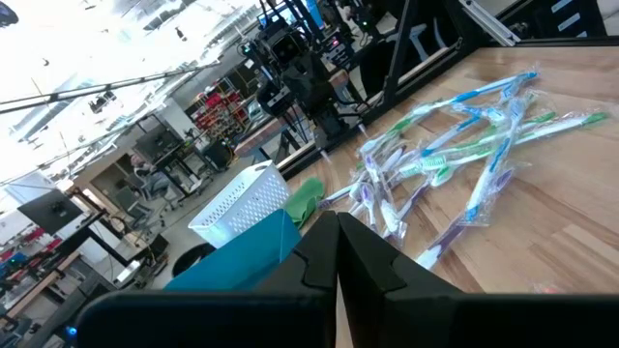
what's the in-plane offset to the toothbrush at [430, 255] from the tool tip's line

0.106 meters to the right, 0.121 meters down

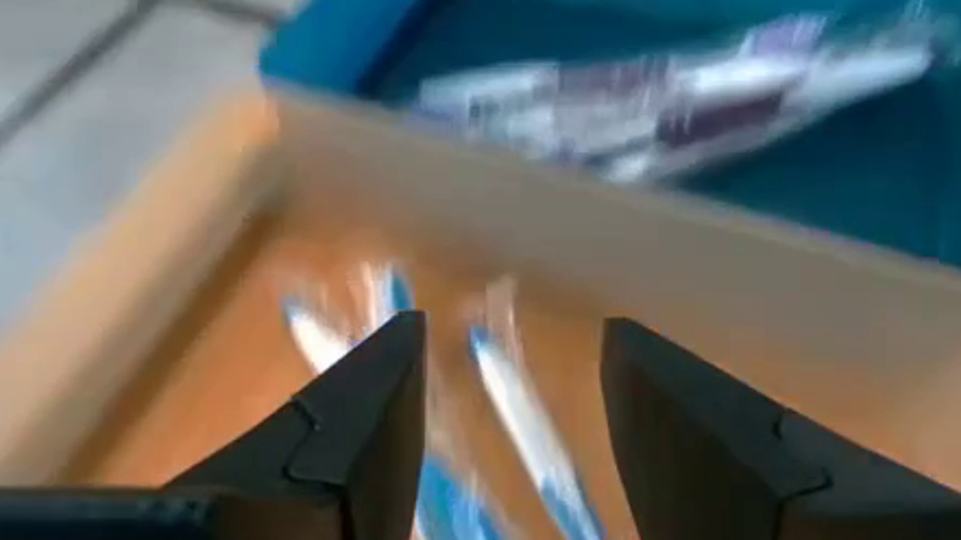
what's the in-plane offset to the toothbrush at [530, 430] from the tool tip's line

0.013 meters to the right, 0.076 meters down

